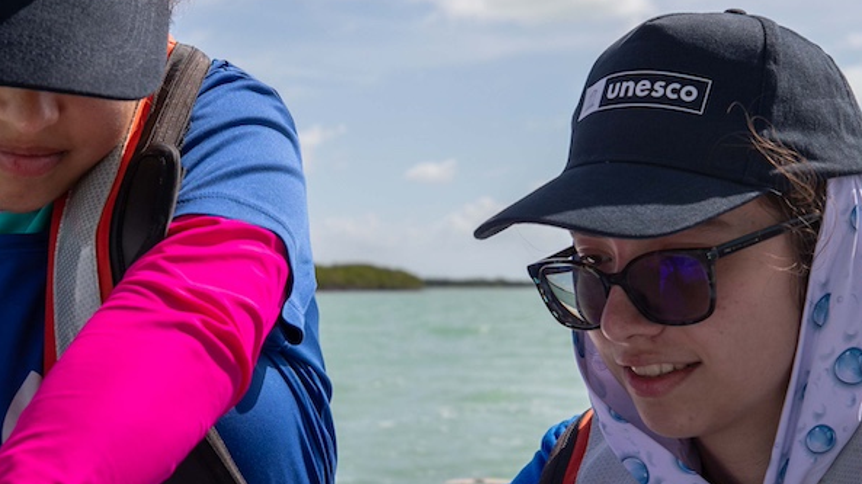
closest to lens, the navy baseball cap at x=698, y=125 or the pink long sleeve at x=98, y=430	the pink long sleeve
